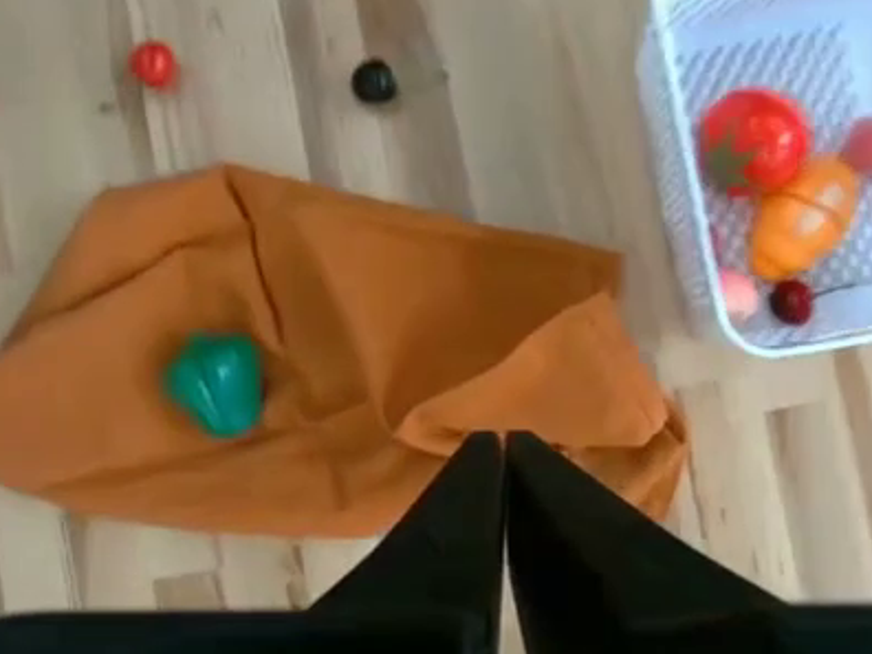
Q1. Seen from the camera, does reaching the green pepper at pixel (214,382) from its left put the hand between the red ball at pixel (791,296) and the green pepper at pixel (214,382)?
a. yes
b. no
A1. b. no

Q2. Which sits closer to the frame's left border: the green pepper at pixel (214,382) or the red tomato at pixel (751,120)?
a. the red tomato
b. the green pepper
A2. b. the green pepper

Q3. If this photo were flipped top to bottom, which half would the red ball appear in, left or right?
a. left
b. right
A3. b. right

Q4. Once the picture is rotated 180 degrees, which would have the larger top-origin y pixel value, the red ball or the red tomato at pixel (751,120)?
a. the red ball
b. the red tomato
A4. b. the red tomato

